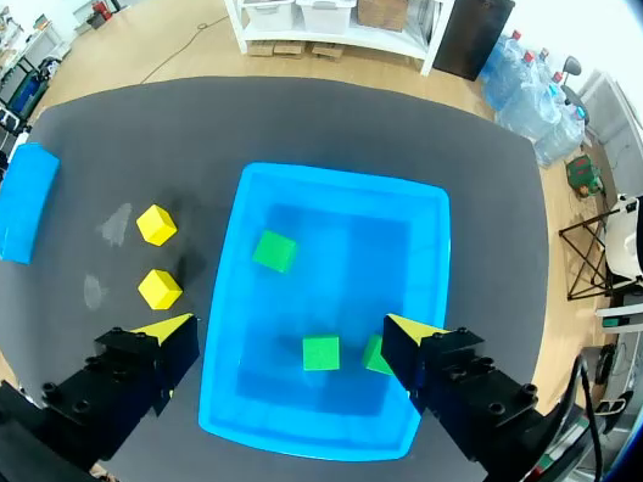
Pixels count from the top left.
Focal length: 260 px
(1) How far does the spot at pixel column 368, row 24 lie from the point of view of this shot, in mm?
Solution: 1044 mm
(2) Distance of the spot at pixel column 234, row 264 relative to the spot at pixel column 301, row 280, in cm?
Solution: 7.5 cm
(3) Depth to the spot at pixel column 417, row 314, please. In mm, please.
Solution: 207 mm
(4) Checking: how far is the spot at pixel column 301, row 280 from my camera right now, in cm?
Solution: 24.4 cm
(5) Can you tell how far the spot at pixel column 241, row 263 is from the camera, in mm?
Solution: 204 mm
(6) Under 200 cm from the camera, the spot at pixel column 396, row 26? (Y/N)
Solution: Y
